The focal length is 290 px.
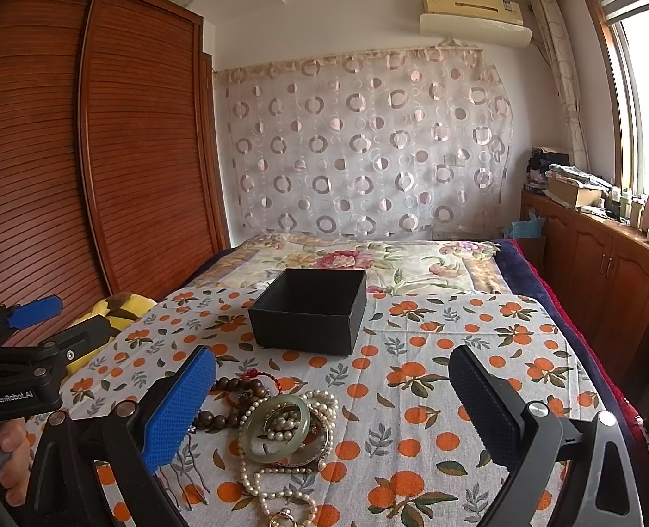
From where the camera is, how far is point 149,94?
87.2 cm

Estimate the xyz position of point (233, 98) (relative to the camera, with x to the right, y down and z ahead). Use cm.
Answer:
(-78.4, -141.0, 204.7)

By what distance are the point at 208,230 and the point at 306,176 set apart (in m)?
1.039

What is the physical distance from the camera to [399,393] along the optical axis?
26.0cm

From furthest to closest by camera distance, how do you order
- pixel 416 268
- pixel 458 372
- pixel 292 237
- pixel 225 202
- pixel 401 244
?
pixel 225 202 → pixel 292 237 → pixel 401 244 → pixel 416 268 → pixel 458 372

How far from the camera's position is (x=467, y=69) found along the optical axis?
1.564 metres

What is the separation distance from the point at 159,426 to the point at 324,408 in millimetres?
207

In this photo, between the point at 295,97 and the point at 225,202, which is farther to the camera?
the point at 225,202

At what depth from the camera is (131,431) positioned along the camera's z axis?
0.178 feet

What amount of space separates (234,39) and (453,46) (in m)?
1.827

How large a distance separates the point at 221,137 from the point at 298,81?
814 mm

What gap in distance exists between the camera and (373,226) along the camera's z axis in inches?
87.76

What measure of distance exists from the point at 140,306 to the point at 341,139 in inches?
72.96

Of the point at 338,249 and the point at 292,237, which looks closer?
the point at 338,249

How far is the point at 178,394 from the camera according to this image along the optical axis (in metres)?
0.076

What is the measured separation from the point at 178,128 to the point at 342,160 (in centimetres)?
128.7

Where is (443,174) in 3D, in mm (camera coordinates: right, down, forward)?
(889, -675, 1940)

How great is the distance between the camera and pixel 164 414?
0.215 ft

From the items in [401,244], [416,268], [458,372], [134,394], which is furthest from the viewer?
[401,244]

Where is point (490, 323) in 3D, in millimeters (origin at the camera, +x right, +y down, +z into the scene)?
(230, 83, 341)

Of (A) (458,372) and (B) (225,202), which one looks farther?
(B) (225,202)

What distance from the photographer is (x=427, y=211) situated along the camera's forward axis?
2083 millimetres

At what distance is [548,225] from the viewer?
1.432 metres
